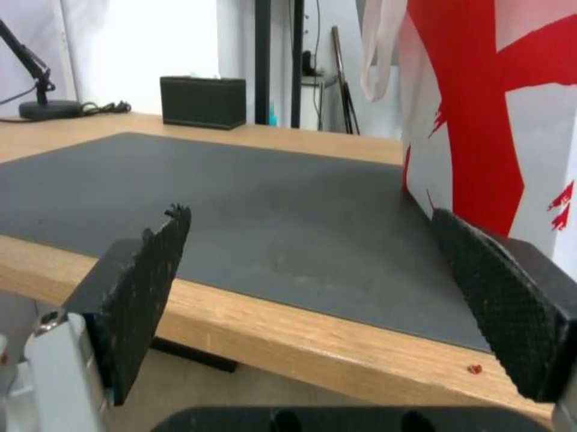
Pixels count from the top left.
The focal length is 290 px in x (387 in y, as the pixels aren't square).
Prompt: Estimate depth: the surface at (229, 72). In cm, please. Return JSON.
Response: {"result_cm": 94.9}

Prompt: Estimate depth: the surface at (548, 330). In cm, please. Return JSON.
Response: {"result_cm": 7.1}

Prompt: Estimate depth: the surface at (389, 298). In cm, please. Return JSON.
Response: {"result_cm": 26.0}

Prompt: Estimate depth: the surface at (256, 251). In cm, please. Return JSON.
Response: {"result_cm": 30.8}

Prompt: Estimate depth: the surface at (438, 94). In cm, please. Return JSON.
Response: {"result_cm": 26.6}

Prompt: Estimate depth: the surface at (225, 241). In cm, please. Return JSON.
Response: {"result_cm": 31.9}

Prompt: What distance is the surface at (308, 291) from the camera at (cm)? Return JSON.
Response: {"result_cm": 26.3}

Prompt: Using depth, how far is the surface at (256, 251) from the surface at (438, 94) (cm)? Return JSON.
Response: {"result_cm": 20.8}

